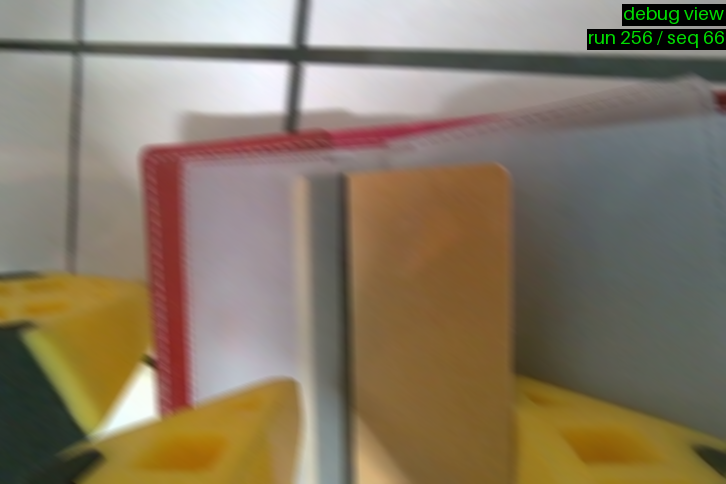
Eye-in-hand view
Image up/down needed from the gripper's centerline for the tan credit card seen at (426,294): Up.
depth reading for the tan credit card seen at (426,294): 82 mm.
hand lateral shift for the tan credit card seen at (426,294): Right by 5 mm.
